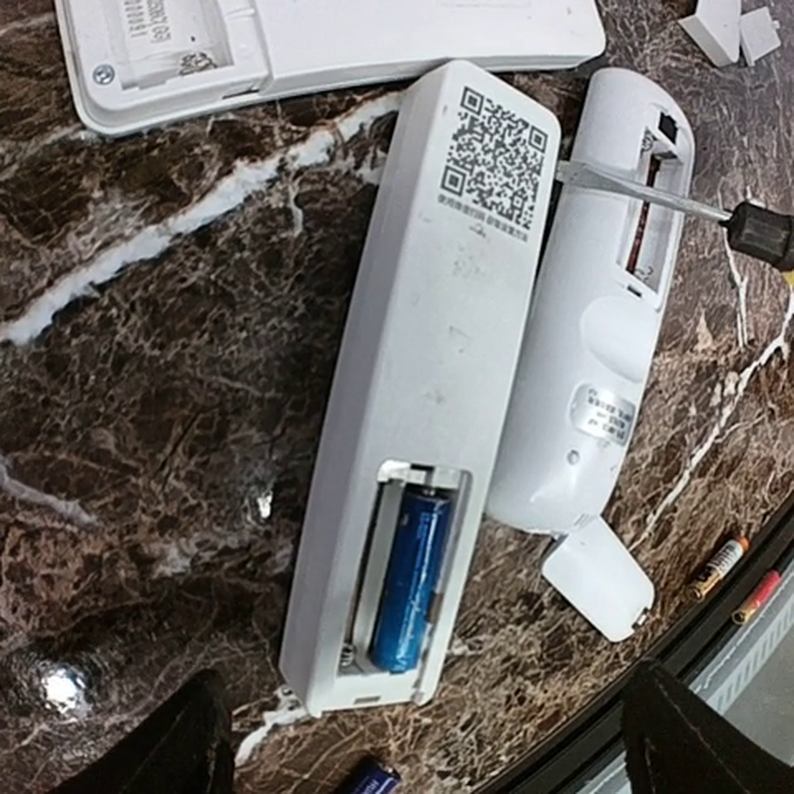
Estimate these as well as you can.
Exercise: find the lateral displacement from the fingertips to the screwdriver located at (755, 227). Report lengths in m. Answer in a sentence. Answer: The left/right displacement of the screwdriver located at (755, 227) relative to the tool tip is 0.081 m to the right.
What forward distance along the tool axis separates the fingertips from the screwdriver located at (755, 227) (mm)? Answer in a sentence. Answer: Looking down the gripper's axis, the fingertips are behind the screwdriver located at (755, 227) by 64 mm.
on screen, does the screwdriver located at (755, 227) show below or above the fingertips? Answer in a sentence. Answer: The screwdriver located at (755, 227) appears above the fingertips in the photo.
